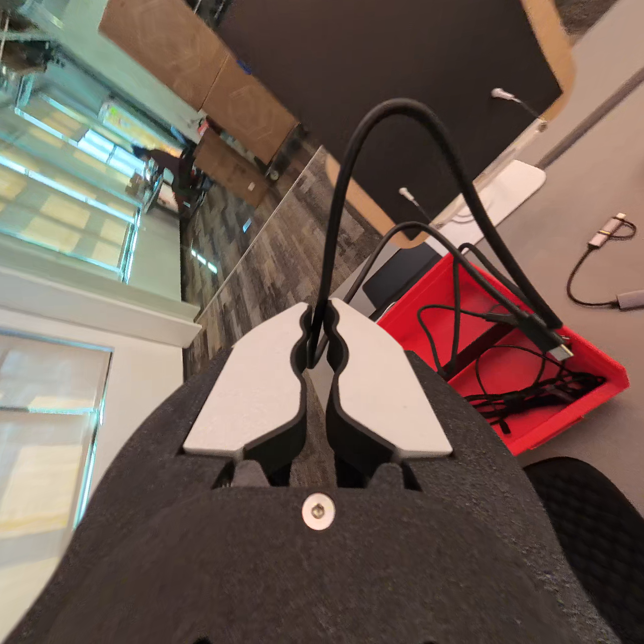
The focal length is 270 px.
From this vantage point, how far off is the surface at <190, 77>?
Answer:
Its depth is about 219.0 centimeters.
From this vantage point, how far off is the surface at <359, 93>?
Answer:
Its depth is about 39.3 centimeters.
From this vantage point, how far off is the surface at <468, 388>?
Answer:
Its depth is about 49.3 centimeters.
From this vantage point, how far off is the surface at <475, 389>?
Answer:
Its depth is about 48.5 centimeters.
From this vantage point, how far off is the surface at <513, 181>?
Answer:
Its depth is about 54.7 centimeters.
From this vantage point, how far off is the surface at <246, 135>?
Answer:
Its depth is about 257.5 centimeters.
